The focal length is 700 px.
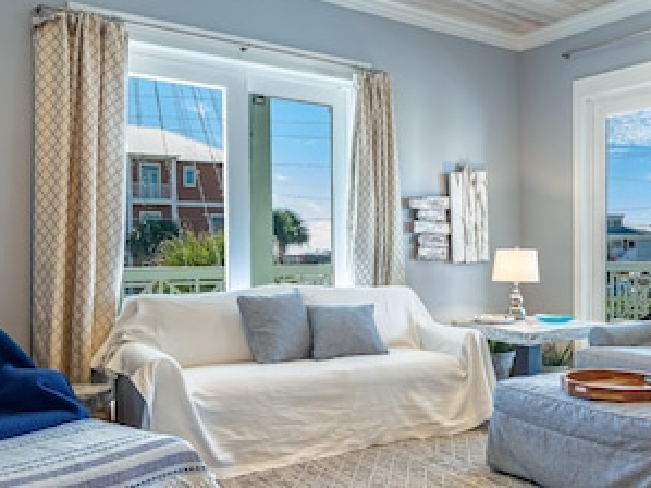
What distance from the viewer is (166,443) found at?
2.41 m

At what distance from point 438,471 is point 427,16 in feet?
10.7

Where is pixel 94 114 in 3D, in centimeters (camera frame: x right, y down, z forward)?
(-114, -65, 388)

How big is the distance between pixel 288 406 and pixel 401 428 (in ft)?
2.29

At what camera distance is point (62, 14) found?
12.6 feet

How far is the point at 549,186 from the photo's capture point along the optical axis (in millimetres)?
5315

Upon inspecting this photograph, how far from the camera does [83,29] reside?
389cm

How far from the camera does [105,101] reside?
3.96 meters

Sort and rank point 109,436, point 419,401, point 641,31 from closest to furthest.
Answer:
1. point 109,436
2. point 419,401
3. point 641,31

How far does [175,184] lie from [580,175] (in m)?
2.86

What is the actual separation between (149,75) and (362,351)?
197cm

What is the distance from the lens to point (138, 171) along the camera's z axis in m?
4.24

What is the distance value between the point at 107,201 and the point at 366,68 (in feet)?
6.26

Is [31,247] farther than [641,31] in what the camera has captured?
No

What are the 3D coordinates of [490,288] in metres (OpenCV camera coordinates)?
(1.31, 0.35, 5.42)

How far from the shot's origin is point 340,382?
143 inches

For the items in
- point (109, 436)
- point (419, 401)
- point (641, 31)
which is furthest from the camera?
point (641, 31)

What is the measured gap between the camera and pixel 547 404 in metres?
2.87

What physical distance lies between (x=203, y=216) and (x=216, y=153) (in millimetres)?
389

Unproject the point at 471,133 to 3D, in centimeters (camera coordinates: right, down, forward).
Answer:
(112, -84, 533)

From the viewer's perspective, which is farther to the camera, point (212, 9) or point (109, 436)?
point (212, 9)

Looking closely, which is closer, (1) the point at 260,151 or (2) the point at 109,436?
(2) the point at 109,436

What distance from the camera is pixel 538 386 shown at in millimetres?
3021
